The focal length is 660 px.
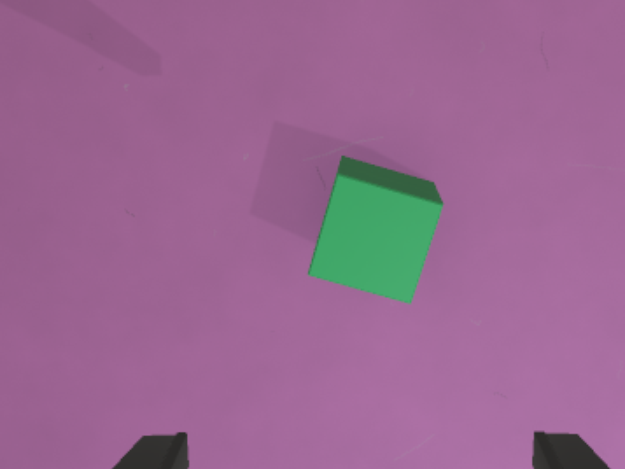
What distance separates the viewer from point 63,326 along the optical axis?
37.1 cm

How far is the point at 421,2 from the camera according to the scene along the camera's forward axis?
0.308 metres

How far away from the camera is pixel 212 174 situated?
1.117ft

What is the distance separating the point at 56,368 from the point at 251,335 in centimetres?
10.8

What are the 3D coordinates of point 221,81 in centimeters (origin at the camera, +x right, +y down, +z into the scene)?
(-4.5, -7.6, 32.7)

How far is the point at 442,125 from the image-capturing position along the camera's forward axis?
32.3 centimetres

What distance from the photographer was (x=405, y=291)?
0.298 m

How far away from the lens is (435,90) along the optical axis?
0.319 meters

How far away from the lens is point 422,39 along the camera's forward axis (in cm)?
31.2

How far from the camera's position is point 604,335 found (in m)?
0.346

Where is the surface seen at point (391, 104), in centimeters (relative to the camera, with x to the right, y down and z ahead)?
(3.9, -6.5, 32.2)
